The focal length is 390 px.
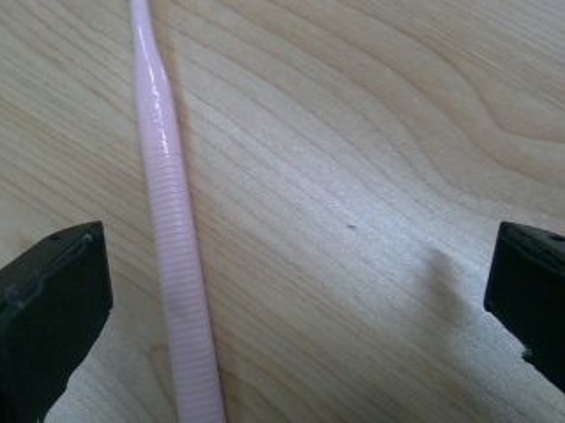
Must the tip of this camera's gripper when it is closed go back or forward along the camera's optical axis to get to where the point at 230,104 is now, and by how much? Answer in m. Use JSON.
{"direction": "forward", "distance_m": 0.019}

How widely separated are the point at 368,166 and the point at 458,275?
4.3 cm

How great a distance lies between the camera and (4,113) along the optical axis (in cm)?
13.6

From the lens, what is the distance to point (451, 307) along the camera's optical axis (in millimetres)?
115

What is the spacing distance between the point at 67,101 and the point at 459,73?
13.8cm

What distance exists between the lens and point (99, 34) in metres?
0.141

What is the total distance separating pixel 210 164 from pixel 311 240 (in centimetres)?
4.2

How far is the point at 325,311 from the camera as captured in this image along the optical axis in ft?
0.381

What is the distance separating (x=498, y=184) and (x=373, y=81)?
0.051 meters

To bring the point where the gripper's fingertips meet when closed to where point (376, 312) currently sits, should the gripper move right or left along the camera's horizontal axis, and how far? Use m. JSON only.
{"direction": "right", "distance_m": 0.025}

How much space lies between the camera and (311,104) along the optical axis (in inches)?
5.14

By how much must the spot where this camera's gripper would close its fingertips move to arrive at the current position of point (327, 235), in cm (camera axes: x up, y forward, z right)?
(-0.1, 0.8, 1.1)

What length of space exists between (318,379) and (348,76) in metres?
0.098

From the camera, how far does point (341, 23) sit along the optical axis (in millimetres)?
137

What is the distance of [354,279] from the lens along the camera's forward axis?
0.386 feet

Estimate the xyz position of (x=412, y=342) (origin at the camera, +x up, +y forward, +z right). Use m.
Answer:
(-0.038, 0.113, 0.037)

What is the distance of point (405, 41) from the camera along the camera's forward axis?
0.439 ft

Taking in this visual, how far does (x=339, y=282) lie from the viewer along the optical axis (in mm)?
118

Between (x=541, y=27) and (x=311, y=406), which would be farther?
(x=541, y=27)

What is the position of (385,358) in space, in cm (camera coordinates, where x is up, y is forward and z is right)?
(-4.3, 11.2, 3.0)

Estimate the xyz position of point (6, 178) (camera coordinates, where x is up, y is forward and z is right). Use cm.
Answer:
(1.2, 13.0, -9.8)

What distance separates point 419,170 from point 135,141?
0.313 feet

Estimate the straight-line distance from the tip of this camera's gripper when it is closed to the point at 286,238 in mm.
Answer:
9
